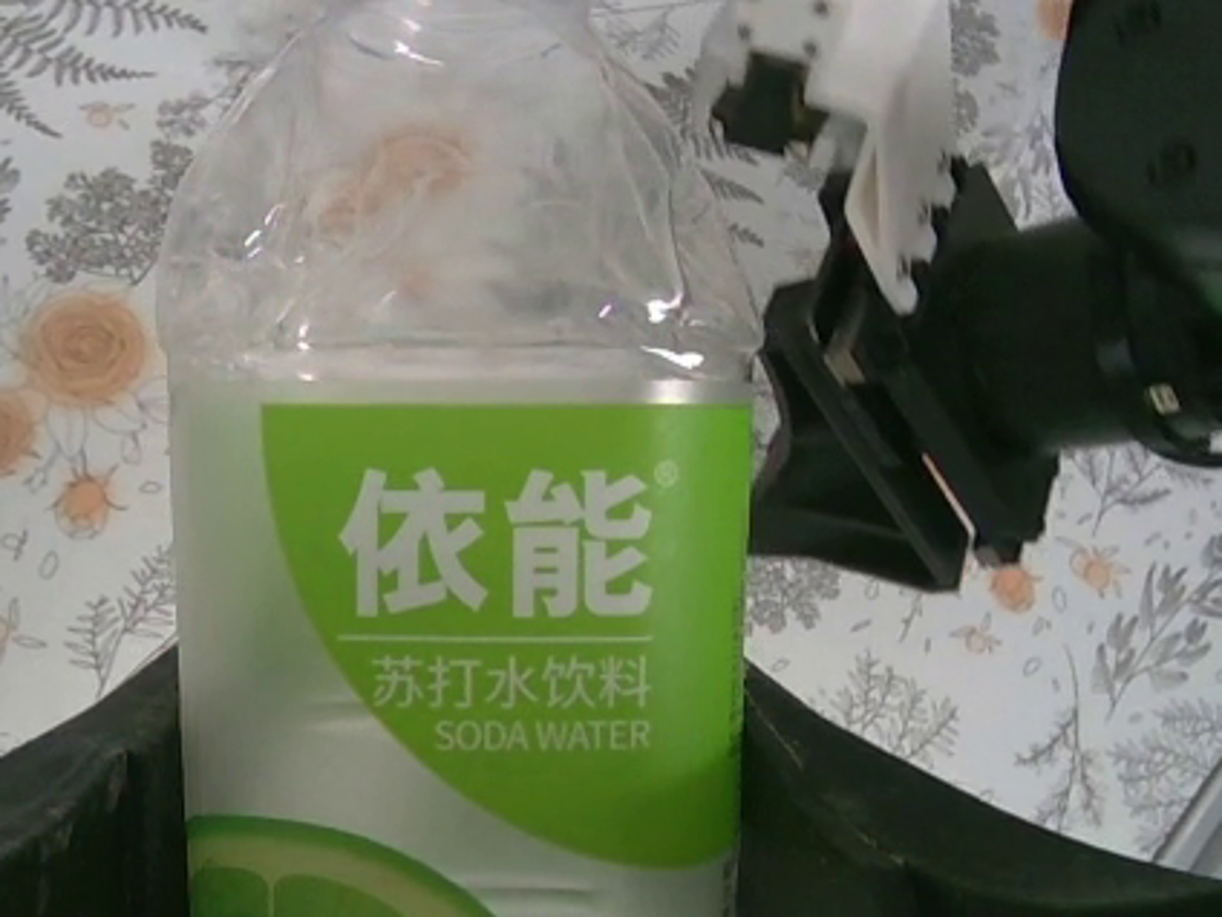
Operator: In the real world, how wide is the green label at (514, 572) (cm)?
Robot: 3.7 centimeters
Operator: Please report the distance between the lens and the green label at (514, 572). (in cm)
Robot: 9.3 centimeters
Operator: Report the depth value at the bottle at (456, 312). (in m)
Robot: 0.095 meters
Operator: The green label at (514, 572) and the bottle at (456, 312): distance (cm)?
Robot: 2.2 centimeters
